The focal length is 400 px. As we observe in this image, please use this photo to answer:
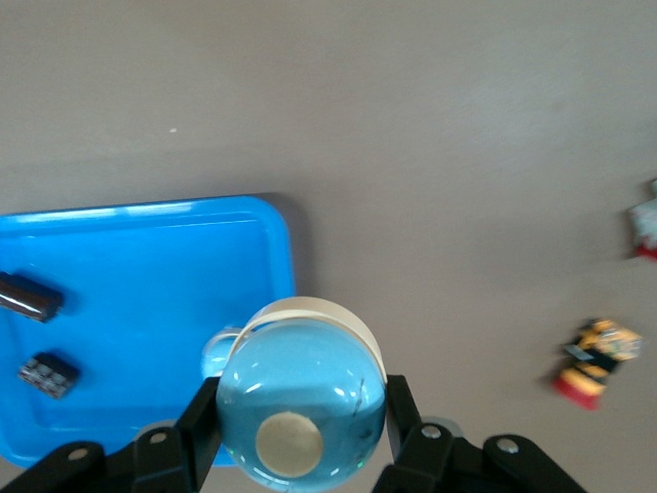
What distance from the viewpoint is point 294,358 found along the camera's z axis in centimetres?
12.4

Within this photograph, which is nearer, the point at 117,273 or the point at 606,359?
the point at 606,359

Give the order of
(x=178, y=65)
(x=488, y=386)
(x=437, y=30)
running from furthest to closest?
(x=488, y=386) > (x=178, y=65) > (x=437, y=30)

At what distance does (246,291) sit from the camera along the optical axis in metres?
0.379

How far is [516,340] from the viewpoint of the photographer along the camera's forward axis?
0.372m

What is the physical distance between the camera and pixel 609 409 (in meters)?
0.381

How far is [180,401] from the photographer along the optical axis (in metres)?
0.412

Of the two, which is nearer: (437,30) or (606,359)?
(437,30)

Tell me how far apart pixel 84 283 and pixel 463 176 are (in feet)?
1.229

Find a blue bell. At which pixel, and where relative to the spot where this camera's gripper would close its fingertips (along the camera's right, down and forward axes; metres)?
(302, 416), offset (0.002, -0.010, -0.047)

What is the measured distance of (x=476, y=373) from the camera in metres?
0.383

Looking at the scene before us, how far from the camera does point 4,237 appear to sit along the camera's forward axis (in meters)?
0.385

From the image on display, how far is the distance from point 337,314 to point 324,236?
0.720 feet

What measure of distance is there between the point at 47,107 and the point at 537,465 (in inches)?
17.38

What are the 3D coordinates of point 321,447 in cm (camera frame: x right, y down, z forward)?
(-0.3, 5.8, 11.5)

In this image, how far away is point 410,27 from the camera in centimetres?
31.9

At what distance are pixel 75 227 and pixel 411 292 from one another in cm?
32.3

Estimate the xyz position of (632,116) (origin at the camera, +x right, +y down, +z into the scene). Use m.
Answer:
(0.246, -0.107, 0.321)
